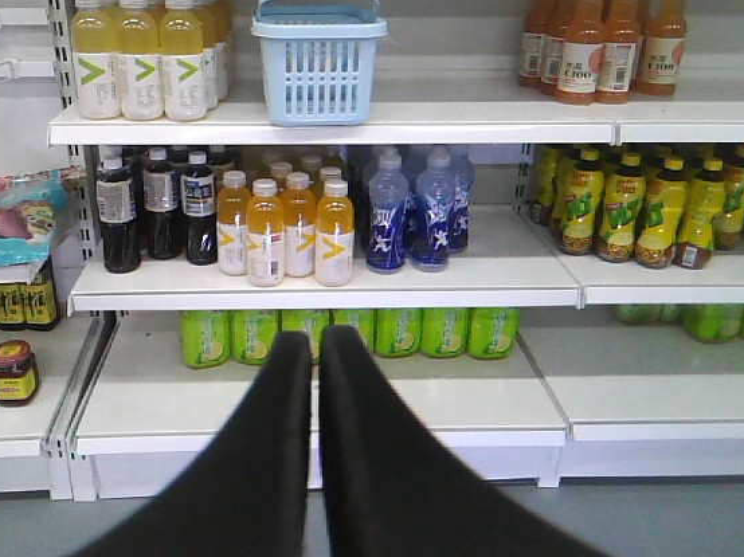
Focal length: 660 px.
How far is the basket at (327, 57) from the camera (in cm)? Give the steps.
True size ≈ 16.3 cm
Edge pixels: (262, 57), (374, 57)
Apparent size = 374 - 262 = 112 px
Distance from the camera = focal length · true size / apparent size = 660 · 16.3 / 112 = 96.1 cm
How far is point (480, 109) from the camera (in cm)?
113.5
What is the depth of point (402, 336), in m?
1.381
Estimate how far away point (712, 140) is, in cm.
106.8
